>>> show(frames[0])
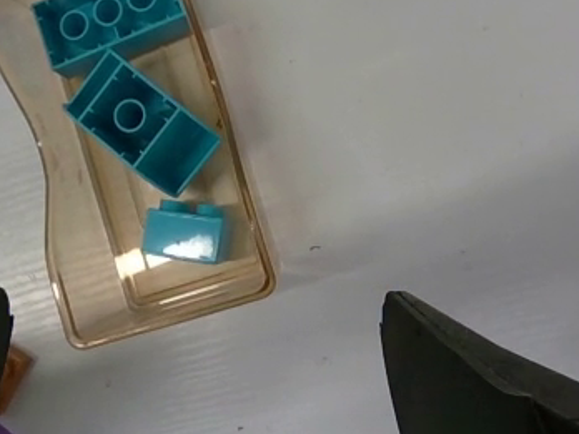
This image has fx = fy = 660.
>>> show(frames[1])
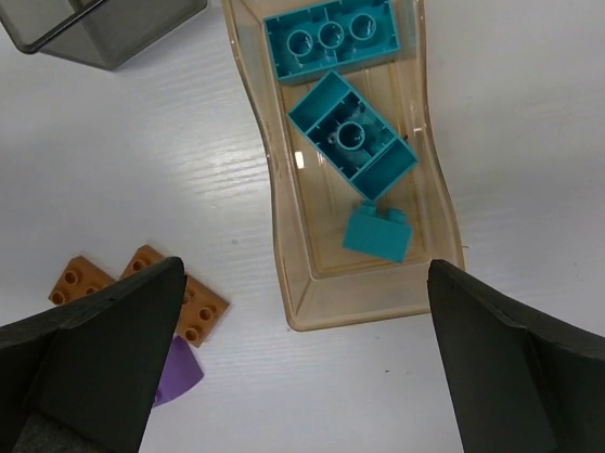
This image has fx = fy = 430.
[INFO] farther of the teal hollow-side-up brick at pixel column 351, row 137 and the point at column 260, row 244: point at column 260, row 244
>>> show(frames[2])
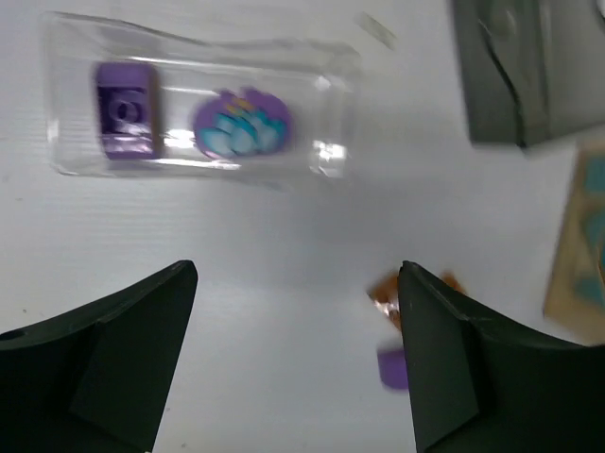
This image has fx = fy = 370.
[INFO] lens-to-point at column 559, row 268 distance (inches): 12.6
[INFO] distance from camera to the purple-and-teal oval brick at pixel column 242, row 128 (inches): 9.0
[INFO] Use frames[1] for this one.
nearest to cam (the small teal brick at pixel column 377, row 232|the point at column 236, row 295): small teal brick at pixel column 377, row 232
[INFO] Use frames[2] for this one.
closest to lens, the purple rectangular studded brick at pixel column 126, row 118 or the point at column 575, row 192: purple rectangular studded brick at pixel column 126, row 118
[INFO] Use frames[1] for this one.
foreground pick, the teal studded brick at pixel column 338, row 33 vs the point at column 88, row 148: teal studded brick at pixel column 338, row 33
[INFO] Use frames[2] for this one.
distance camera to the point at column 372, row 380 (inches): 12.7
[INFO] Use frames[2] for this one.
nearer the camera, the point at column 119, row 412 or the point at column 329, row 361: point at column 119, row 412
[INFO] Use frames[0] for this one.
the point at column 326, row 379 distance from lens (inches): 11.4
